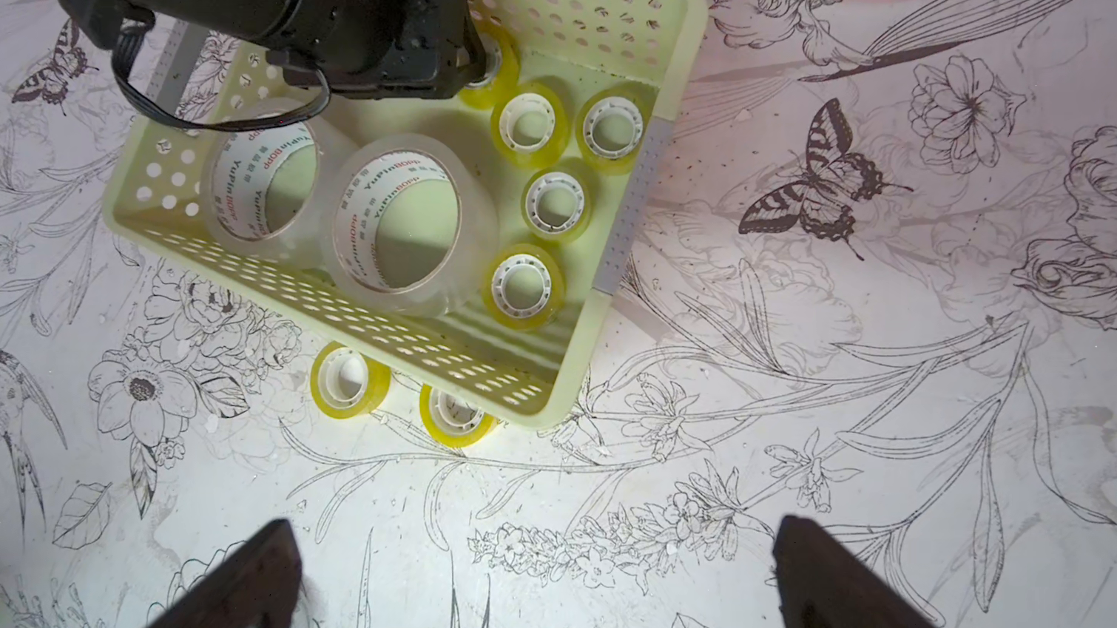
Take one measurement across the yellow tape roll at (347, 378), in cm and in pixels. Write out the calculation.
Real size ≈ 5.0 cm
Edge pixels: (312, 369), (381, 402)
Apparent size = √((381 − 312)² + (402 − 369)²) = 76 px
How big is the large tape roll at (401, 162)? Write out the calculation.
Real size ≈ 10.0 cm
Edge pixels: (409, 134), (409, 314)
Apparent size = 314 − 134 = 180 px
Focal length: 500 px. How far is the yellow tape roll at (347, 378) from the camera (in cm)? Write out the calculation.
Depth = focal length × real size / apparent size = 500 × 5.0 / 76 = 32.9 cm
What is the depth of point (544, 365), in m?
0.30
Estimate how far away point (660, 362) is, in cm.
29.2
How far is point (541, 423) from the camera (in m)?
0.22
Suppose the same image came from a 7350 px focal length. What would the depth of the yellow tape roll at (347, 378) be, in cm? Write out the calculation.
Depth = focal length × real size / apparent size = 7350 × 5.0 / 76 = 483.6 cm
